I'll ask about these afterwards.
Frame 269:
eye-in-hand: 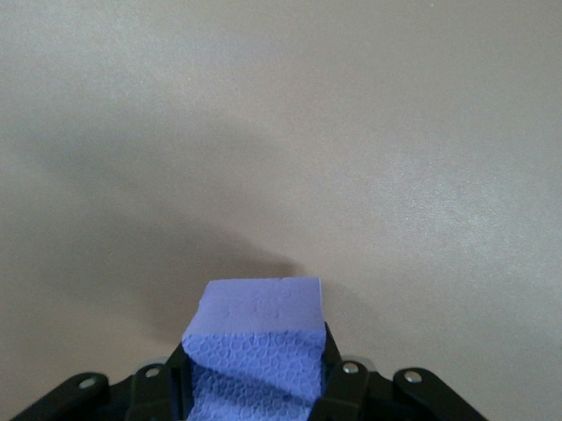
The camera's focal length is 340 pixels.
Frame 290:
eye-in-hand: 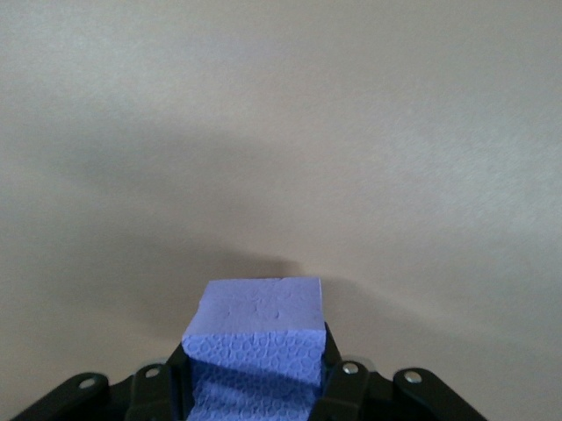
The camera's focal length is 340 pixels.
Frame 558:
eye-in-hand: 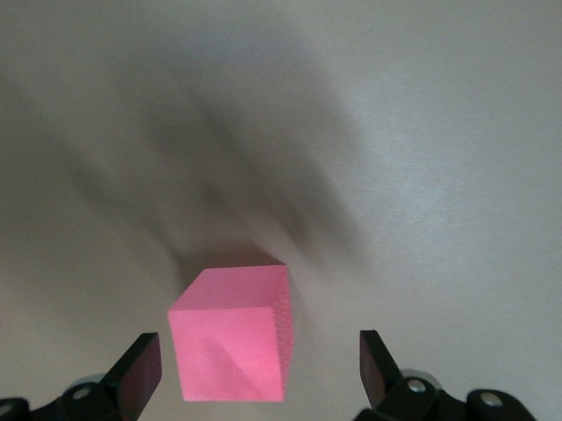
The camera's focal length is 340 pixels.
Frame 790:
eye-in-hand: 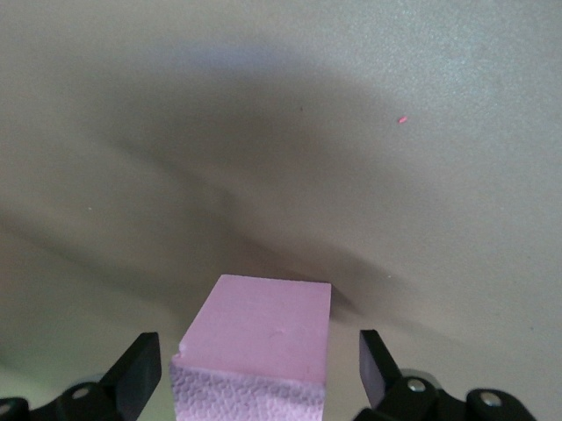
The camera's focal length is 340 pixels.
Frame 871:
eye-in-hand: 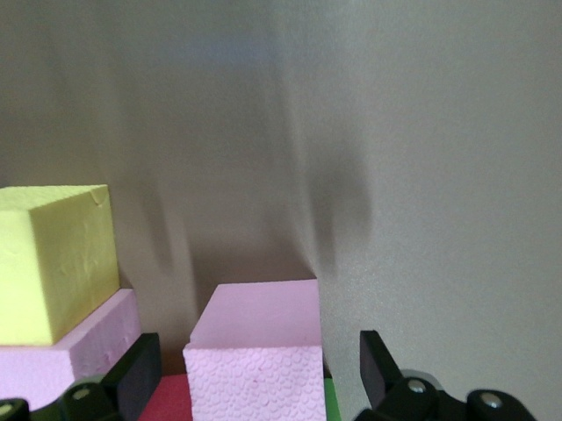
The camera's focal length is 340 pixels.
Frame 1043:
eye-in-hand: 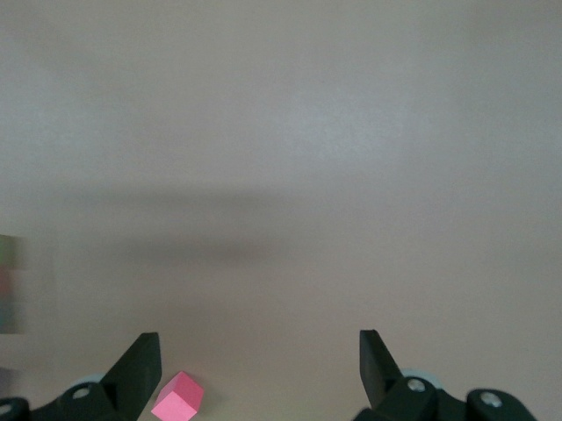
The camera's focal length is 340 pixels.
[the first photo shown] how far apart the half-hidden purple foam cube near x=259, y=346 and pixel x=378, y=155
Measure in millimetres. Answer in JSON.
{"value_mm": 126}
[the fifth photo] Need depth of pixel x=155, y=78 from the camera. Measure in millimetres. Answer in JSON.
{"value_mm": 181}
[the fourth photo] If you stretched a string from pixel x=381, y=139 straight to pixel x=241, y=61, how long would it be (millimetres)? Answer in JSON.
{"value_mm": 67}
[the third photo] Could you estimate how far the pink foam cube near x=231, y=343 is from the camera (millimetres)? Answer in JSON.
{"value_mm": 186}
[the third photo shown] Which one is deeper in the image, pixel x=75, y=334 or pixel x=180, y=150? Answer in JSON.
{"value": "pixel x=75, y=334"}
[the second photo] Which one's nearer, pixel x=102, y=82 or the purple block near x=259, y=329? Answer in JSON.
{"value": "purple block near x=259, y=329"}
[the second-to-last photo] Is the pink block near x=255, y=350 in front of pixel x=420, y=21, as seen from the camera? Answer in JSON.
{"value": true}
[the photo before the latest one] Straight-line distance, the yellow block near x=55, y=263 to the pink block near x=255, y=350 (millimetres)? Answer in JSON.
{"value_mm": 98}
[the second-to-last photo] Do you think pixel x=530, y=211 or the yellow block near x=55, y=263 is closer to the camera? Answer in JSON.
{"value": "yellow block near x=55, y=263"}
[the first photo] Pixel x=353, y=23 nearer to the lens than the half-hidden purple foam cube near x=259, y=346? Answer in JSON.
{"value": false}
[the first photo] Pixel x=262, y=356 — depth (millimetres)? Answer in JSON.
{"value_mm": 128}
